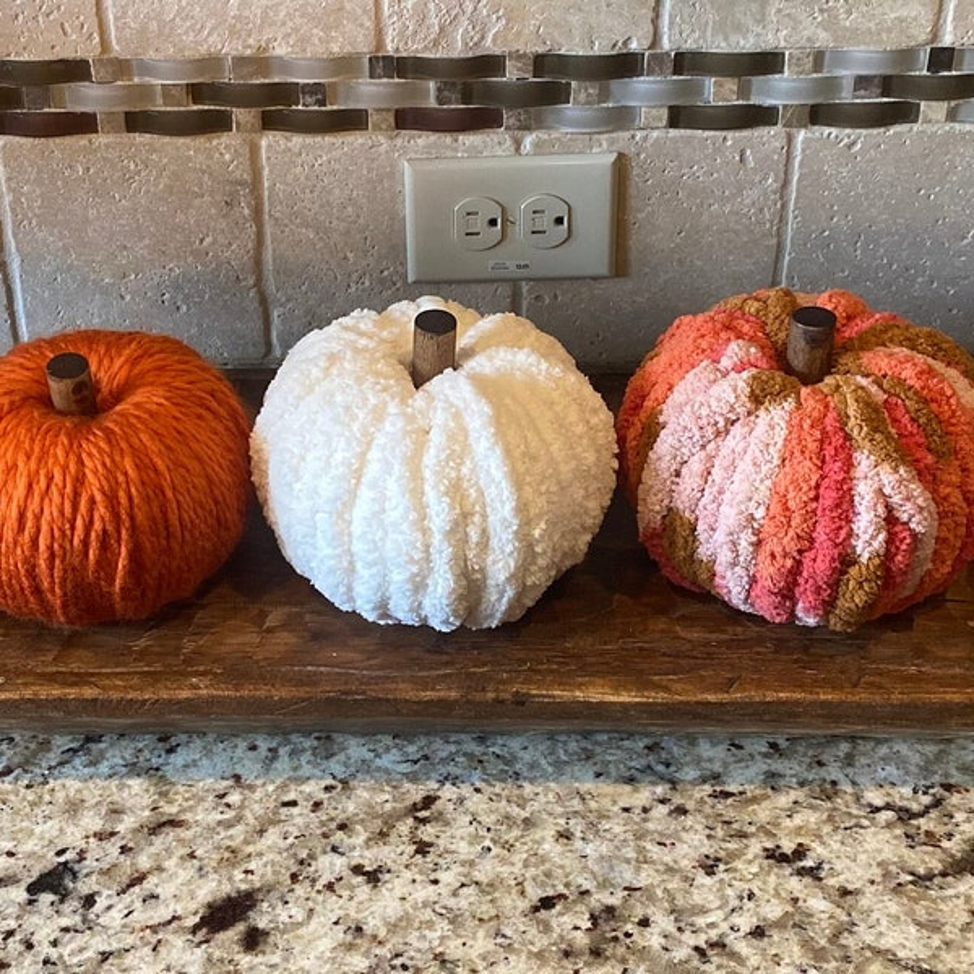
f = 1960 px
(1) Quick one: depth of the brushed metal strip seen at [796, 90]?
Options: 106cm | 505cm | 49cm | 232cm
Solution: 106cm
(2) What is the depth value of the wooden pumpkin stem seen at [432, 344]?
Options: 93cm | 43cm
Solution: 93cm
(3) Depth estimate for the white outlet cover plate, please.
Options: 108cm | 57cm
Solution: 108cm
(4) How much farther off is the point at [31, 133] than the chunky yarn pumpkin seen at [434, 468]?
Options: 11cm | 24cm | 35cm | 16cm
Solution: 16cm
